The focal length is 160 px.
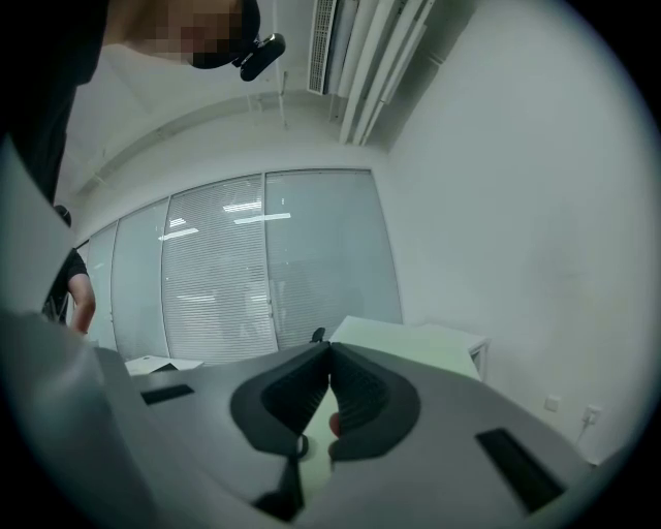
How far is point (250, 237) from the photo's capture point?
3.817 feet

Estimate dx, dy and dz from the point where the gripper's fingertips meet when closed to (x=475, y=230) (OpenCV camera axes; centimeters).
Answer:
(90.1, -26.0, 65.0)

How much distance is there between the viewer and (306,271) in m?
1.19

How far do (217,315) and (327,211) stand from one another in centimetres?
124.5

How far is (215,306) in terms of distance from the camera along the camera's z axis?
1.04m

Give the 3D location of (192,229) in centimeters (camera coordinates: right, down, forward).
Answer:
(-123.1, -30.3, 109.2)

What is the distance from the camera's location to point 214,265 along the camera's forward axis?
3.557ft

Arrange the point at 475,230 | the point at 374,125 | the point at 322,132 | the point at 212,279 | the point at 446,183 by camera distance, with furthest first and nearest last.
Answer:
the point at 374,125
the point at 322,132
the point at 212,279
the point at 446,183
the point at 475,230

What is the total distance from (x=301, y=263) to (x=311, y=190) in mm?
668

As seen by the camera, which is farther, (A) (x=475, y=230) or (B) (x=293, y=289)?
(B) (x=293, y=289)

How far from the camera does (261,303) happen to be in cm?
110.0

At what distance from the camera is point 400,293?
126.0 centimetres

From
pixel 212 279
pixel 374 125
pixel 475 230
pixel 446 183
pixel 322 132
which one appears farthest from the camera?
pixel 374 125

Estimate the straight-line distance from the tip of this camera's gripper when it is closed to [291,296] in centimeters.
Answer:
109.7

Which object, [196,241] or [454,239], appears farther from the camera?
[196,241]

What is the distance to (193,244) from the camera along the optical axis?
42.39 inches

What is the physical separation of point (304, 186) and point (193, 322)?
1506 millimetres

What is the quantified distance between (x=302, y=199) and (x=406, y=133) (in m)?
1.22

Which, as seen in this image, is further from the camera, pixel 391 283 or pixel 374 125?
pixel 374 125

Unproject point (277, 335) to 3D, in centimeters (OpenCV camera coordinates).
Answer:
(-41.1, 53.7, 108.1)

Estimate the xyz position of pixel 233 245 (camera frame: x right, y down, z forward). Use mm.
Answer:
(-790, -151, 1133)

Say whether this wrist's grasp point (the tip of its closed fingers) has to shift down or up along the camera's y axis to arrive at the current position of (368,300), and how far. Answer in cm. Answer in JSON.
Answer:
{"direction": "down", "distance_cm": 23.9}

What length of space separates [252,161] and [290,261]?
108.6 cm

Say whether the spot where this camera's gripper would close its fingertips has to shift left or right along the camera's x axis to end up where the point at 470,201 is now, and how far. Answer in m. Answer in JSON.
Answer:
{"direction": "right", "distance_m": 0.879}

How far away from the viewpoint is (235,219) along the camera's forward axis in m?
1.17

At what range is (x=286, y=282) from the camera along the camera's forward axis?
1.16 metres

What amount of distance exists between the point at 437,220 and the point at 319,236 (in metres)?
0.95
